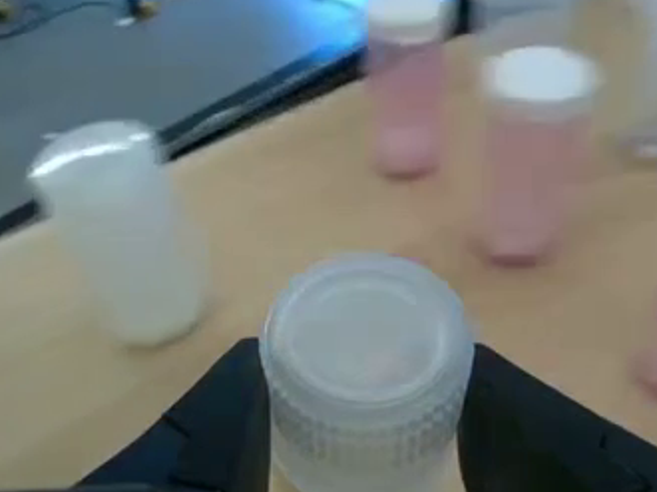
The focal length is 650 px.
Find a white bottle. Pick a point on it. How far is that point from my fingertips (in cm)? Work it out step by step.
Where the fingertips would meet: pixel (370, 383), depth ≈ 11.0 cm
White bottle: pixel (98, 176), depth ≈ 15.8 cm
Forward = object depth − fingertip depth = 15.8 − 11.0 = 4.8 cm
Right of the fingertips ≈ -6.2 cm
Down from the fingertips ≈ -4.2 cm
Total distance = √(forward² + right² + down²) = √(4.8² + (-6.2)² + (-4.2)²) = 8.9 cm
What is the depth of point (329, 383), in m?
0.09
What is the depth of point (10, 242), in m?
0.23
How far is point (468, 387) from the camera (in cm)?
9.3
